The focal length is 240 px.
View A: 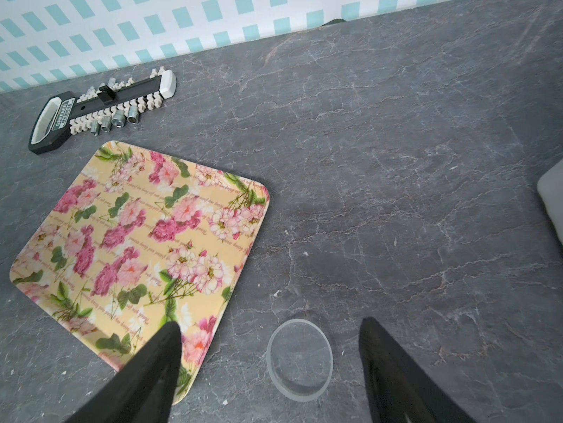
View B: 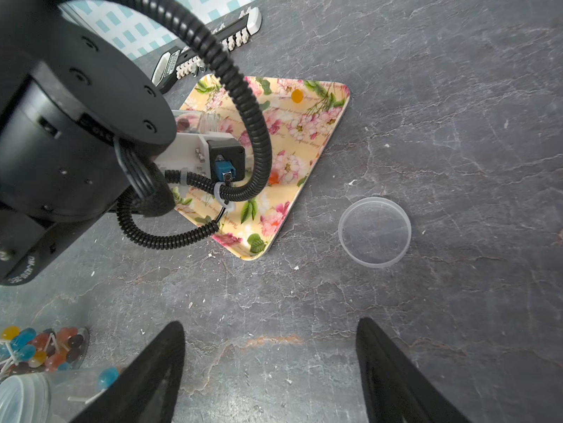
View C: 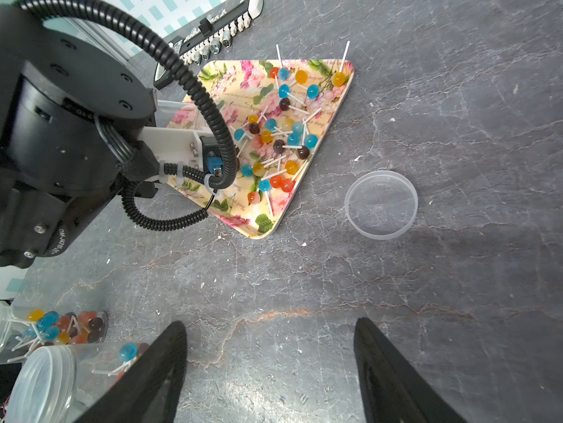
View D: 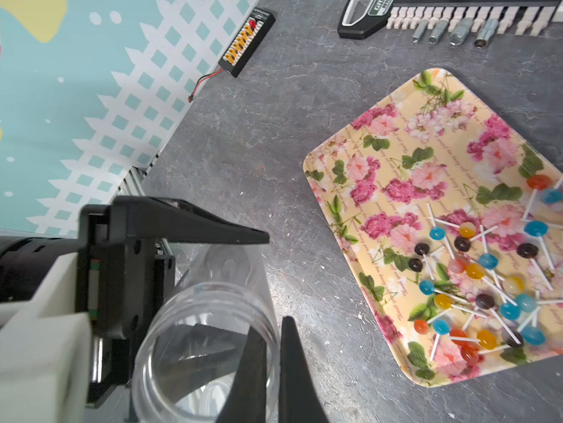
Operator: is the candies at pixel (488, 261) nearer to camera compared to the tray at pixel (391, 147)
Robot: yep
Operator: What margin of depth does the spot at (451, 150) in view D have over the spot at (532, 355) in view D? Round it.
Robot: roughly 0.07 m
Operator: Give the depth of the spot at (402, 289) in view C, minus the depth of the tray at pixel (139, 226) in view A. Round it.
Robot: -0.11 m
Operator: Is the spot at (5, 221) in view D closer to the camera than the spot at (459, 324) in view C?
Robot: nope
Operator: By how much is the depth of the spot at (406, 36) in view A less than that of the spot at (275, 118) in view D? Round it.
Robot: 0.10 m
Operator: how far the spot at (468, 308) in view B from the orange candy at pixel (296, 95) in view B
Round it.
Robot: roughly 0.27 m
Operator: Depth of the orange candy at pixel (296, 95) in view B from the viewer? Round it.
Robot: roughly 0.31 m
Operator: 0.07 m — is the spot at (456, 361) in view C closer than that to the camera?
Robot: nope
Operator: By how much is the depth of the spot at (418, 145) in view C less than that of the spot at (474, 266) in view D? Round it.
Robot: 0.04 m
